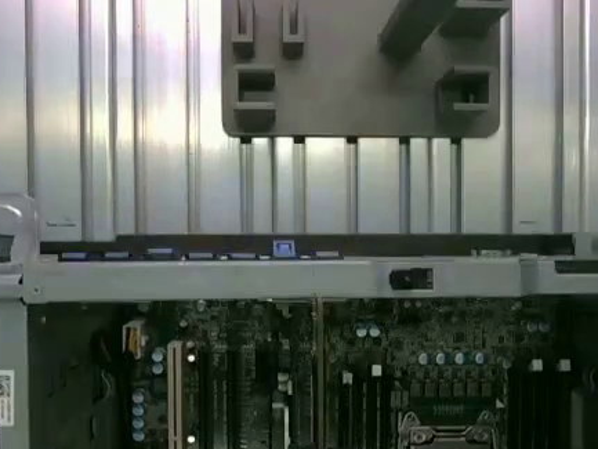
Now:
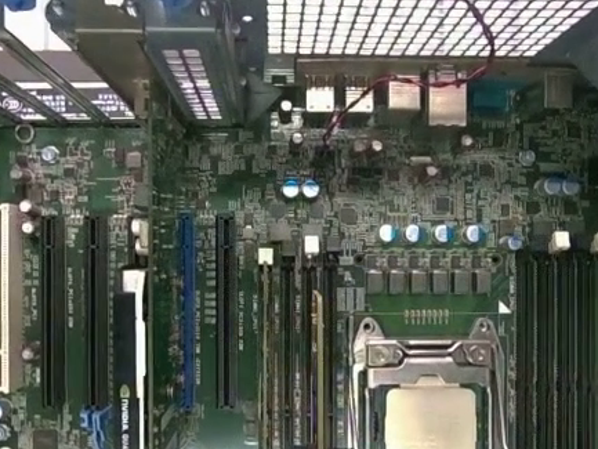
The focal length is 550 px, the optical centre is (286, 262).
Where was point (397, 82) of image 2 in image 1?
hidden
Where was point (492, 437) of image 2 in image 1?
out of view
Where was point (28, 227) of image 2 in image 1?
[192, 357]
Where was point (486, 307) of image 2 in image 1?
[488, 404]
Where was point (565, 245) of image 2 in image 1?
[539, 368]
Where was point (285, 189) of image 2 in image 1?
[357, 331]
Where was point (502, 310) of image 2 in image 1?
[498, 405]
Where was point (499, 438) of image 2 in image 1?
out of view
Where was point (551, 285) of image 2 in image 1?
[531, 390]
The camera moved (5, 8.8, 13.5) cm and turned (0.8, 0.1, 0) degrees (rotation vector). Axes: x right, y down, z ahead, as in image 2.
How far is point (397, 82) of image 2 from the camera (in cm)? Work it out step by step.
Same point in image 1: hidden, so can't triangulate
Depth ≈ 23.5 cm
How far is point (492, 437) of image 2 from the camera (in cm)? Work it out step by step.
Same point in image 1: out of view, so can't triangulate
Depth ≈ 26.1 cm
